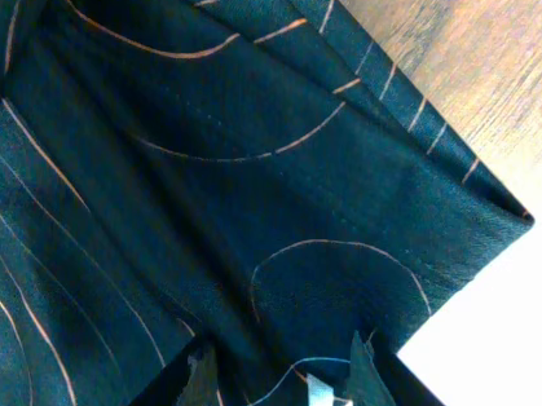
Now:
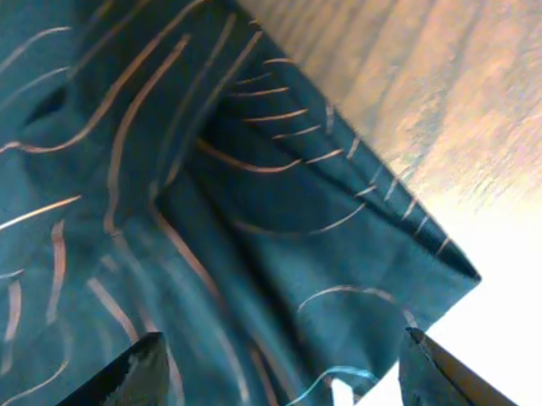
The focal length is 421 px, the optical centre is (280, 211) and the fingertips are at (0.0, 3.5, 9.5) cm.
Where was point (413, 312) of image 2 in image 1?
[426, 274]
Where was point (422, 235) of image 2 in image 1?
[438, 156]
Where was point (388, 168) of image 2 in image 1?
[383, 49]
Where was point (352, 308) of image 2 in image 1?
[332, 269]
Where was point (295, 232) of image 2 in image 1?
[237, 156]
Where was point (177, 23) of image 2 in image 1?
out of view
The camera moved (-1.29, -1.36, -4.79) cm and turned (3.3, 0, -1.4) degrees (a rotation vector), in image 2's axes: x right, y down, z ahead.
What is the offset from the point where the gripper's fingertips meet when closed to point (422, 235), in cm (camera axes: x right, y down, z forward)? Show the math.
Match in image 1: (438, 156)
Lens distortion: small
Without the rotation = (438, 156) rotated by (-3.3, 0, 1.4) degrees = (438, 184)
Disparity in y = 184 - 235 = -51 px
Pixels from centre = 184 - 211 = -27 px
Depth = (focal length × move down - pixels from centre × move ahead) / disparity = (421 × (-1.36) - (-27) × (-4.79)) / (-51) = (-572.56 - 129.33) / (-51) = -701.89 / (-51) = 13.8 cm
Right of the camera = (x - centre x) × depth / focal length = (422 - 280) × 13.8 / 421 = 4.7 cm
Down from the camera = (y - centre y) × depth / focal length = (235 - 211) × 13.8 / 421 = 0.8 cm
From the fingertips = (right, down, depth) - fingertips = (4.7, 0.8, 13.8) - (0.0, 3.5, 9.5) = (4.7, -2.7, 4.3) cm
Between the fingers? no
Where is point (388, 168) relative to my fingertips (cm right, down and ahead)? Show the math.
Match in image 1: (383, 49)
Lens distortion: small
Without the rotation = (383, 49) rotated by (-3.3, 0, 1.4) degrees = (385, 79)
Disparity in y = 79 - 168 = -89 px
Pixels from centre = 79 - 211 = -132 px
Depth = (focal length × move down - pixels from centre × move ahead) / disparity = (421 × (-1.36) - (-132) × (-4.79)) / (-89) = (-572.56 - 632.28) / (-89) = -1204.84 / (-89) = 13.5 cm
Right of the camera = (x - centre x) × depth / focal length = (388 - 280) × 13.5 / 421 = 3.5 cm
Down from the camera = (y - centre y) × depth / focal length = (168 - 211) × 13.5 / 421 = -1.4 cm
From the fingertips = (right, down, depth) - fingertips = (3.5, -1.4, 13.5) - (0.0, 3.5, 9.5) = (3.5, -4.9, 4.0) cm
Between the fingers? no
